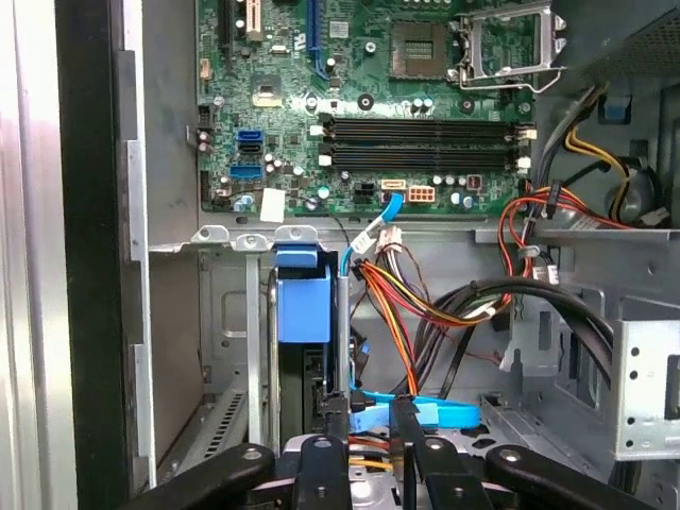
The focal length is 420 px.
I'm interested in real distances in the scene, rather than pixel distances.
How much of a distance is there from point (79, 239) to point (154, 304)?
0.288ft

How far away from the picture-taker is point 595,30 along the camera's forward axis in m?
0.26

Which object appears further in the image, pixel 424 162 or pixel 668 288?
pixel 424 162

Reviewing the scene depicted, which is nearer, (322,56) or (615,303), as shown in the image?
(615,303)

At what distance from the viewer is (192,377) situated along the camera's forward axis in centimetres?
29.7

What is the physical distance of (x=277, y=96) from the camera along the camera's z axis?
312 mm

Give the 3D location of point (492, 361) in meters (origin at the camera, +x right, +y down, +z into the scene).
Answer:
(0.127, 0.085, 0.349)

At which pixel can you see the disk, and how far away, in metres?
(303, 303), 0.177 metres

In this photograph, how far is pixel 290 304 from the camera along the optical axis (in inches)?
6.95

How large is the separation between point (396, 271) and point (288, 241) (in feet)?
0.49

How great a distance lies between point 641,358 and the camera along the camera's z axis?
18.0 cm

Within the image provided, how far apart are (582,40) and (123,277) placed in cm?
30.8

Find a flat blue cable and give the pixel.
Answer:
(430,410)

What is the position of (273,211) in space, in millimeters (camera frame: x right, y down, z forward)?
(-41, -30, 262)

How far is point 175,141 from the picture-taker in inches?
10.66

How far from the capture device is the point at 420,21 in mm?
314

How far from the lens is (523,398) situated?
1.108 feet

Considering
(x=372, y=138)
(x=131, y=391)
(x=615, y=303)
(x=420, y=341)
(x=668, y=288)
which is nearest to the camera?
(x=131, y=391)

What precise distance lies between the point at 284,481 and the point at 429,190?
0.25 metres
